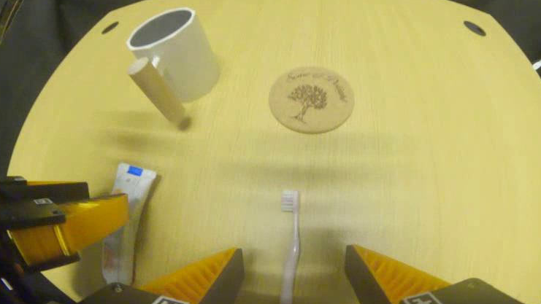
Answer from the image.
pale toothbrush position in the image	(288, 266)
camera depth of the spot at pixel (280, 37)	31 cm
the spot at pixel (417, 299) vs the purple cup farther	purple cup not visible
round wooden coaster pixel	(311, 99)
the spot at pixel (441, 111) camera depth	23 cm
